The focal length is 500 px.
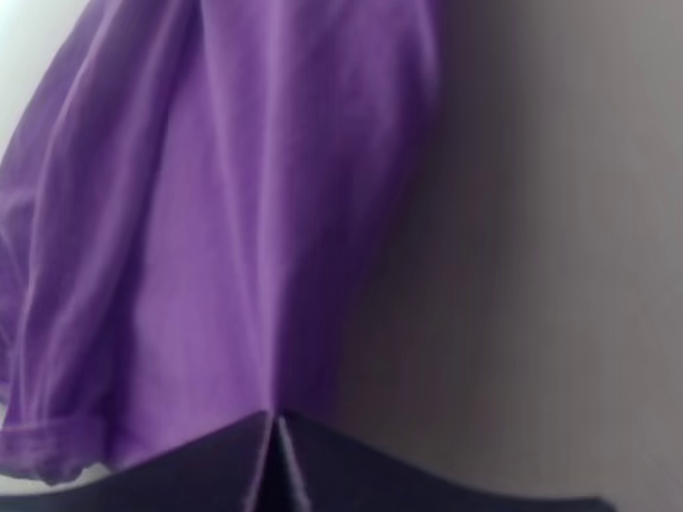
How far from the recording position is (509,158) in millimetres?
181

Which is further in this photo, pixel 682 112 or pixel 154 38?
pixel 154 38

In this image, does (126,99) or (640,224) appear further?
(126,99)

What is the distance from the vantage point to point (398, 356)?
7.01 inches

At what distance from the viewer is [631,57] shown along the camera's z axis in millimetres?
173

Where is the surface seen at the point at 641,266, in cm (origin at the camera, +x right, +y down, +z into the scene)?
(10.8, 0.2, 15.6)

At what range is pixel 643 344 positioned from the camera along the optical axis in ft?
0.493

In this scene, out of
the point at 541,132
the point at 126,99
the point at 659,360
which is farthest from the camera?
the point at 126,99

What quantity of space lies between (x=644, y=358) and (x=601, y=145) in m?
0.079

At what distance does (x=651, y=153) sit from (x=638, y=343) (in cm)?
7.1

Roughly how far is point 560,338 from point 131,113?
0.208 meters

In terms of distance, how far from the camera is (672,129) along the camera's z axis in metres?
0.162

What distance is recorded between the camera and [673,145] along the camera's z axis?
0.161 metres

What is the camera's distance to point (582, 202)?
16.9 centimetres

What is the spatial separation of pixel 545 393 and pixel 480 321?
3.5 centimetres

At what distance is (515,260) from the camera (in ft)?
0.566

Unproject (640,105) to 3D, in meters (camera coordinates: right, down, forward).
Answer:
(0.121, -0.061, 0.168)

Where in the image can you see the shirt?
(219, 212)
